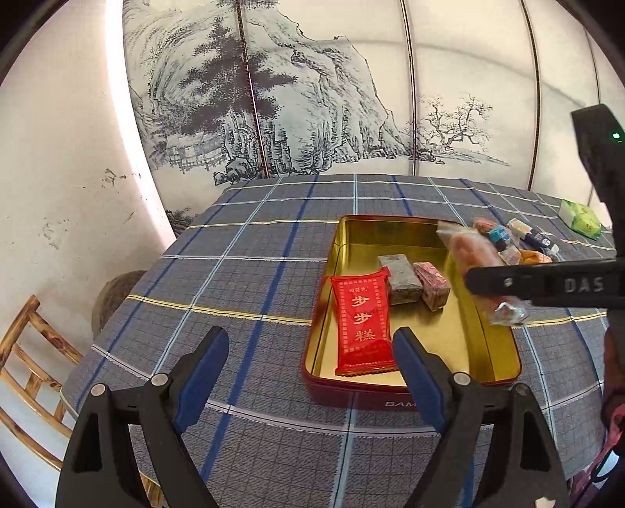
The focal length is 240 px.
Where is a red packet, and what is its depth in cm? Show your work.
Location: (361, 320)
Edges: (337, 324), (389, 320)
Apparent size = sqrt((389 - 337)^2 + (324 - 320)^2) = 52 px
Physical size ≈ 5.0 cm
Distance = focal length * physical size / apparent size = 240 * 5.0 / 52 = 23.1 cm
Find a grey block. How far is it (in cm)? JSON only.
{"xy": [402, 277], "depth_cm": 24.9}
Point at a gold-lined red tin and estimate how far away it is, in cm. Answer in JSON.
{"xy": [374, 234], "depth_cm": 33.8}
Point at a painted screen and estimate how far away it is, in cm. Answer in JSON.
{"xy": [312, 97], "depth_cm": 60.0}
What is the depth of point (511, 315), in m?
0.123
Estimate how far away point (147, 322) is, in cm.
27.0
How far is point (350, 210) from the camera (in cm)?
45.1
